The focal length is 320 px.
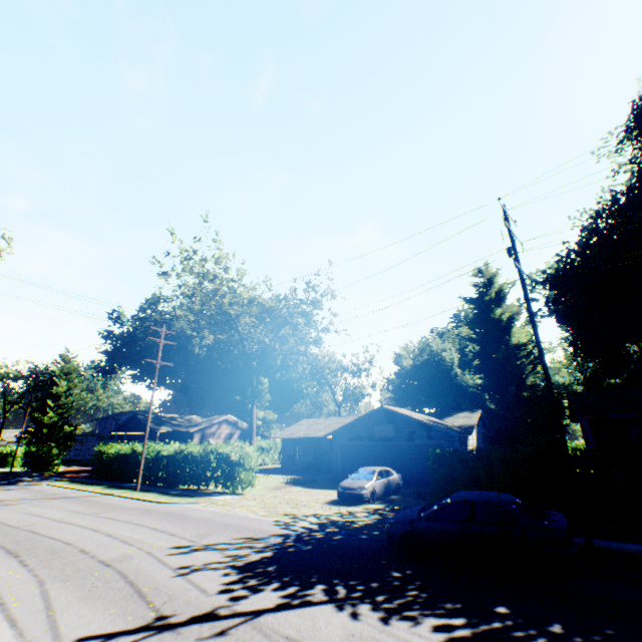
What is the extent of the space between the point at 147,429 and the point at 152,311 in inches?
2180

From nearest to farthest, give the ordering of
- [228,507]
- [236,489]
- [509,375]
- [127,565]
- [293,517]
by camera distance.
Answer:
[127,565], [293,517], [228,507], [236,489], [509,375]

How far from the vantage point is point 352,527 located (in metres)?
12.4

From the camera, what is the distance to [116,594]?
7.33 meters

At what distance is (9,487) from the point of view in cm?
2562

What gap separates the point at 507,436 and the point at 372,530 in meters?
29.0

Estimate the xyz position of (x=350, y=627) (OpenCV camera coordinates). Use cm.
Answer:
(55, 567, 594)

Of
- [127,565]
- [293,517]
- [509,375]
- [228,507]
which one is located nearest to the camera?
[127,565]

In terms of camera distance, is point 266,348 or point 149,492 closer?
point 149,492

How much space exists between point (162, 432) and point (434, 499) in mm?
43225

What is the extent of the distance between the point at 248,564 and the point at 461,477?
902 centimetres

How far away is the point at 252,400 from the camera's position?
3844cm

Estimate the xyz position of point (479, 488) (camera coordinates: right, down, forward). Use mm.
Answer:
(6482, 6809, 13086)

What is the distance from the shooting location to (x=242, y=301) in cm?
3862

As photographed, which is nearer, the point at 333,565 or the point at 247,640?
the point at 247,640

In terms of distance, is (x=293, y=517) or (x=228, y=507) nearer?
(x=293, y=517)

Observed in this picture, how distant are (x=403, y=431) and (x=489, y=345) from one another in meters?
21.9

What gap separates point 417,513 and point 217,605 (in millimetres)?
6065

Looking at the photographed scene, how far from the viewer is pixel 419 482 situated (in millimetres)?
23297

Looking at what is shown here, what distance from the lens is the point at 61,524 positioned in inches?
541

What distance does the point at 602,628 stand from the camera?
19.0 feet

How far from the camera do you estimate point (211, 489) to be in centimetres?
2305

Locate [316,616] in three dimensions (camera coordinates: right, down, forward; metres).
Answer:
(-0.09, 5.81, 6.31)
